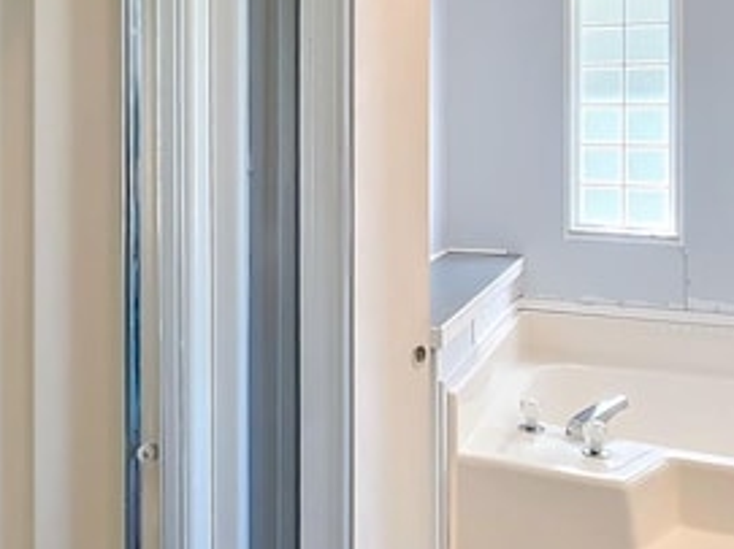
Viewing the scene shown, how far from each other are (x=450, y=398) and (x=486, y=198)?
4.67 ft

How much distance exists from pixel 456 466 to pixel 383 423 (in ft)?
4.78

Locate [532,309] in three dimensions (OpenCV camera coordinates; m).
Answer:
(0.60, 0.11, 3.49)

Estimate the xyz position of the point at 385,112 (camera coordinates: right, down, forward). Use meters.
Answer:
(0.02, -0.18, 0.95)

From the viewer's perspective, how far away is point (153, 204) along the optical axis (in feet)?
2.92

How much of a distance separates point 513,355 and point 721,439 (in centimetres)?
70

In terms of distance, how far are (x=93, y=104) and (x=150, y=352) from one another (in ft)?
0.93

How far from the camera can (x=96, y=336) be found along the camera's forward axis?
0.95m

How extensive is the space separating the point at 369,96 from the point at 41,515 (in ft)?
2.04

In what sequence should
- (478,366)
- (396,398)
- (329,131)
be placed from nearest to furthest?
(329,131) < (396,398) < (478,366)

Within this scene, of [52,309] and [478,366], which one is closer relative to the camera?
[52,309]

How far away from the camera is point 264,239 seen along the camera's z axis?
0.91m

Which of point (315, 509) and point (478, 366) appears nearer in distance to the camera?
point (315, 509)

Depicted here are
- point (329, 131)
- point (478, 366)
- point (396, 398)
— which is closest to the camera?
point (329, 131)

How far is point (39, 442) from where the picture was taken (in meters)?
1.00

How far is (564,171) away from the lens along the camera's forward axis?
3.50 metres

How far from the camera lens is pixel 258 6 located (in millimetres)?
866

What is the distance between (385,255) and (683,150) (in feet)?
8.78

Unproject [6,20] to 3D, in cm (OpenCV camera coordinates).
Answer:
(-44, -31, 95)

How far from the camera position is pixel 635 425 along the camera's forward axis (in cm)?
327

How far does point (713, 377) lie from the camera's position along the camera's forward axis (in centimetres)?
333

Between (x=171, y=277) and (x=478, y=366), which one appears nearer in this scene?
(x=171, y=277)

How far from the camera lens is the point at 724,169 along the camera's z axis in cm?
333
